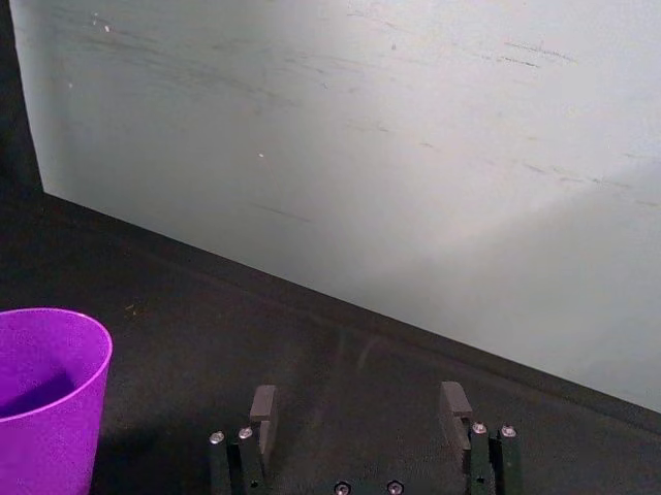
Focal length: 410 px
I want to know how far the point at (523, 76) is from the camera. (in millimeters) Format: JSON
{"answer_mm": 549}

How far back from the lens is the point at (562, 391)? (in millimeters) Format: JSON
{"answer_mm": 330}

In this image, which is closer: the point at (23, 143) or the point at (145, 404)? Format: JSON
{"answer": "point at (145, 404)"}

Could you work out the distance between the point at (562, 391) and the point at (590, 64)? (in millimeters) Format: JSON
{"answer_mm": 430}

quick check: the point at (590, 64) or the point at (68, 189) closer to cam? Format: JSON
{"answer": "point at (590, 64)"}

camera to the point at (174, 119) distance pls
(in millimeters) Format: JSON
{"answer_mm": 727}

